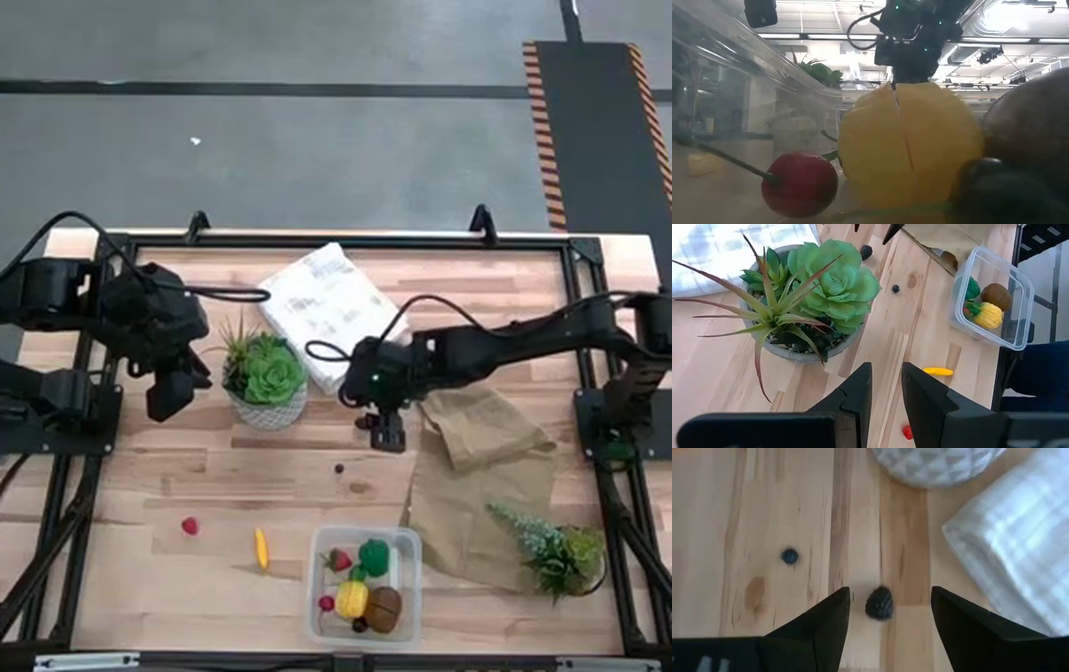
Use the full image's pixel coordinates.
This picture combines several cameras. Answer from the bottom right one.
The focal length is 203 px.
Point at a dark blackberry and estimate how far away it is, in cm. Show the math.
Pixel: (880, 603)
Endpoints: (877, 620), (882, 585)
Apparent size = √((882 − 877)² + (620 − 585)²) = 35 px
True size ≈ 2.8 cm
Distance = focal length × true size ÷ apparent size = 203 × 2.8 ÷ 35 = 16.2 cm
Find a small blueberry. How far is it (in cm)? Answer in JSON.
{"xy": [788, 556], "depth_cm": 17.2}
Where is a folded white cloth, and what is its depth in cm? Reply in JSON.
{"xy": [1019, 547], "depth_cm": 14.9}
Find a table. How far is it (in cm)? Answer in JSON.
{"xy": [783, 504], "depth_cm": 18.9}
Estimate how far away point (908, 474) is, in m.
0.165
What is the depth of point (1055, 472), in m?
0.157
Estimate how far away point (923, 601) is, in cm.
17.0
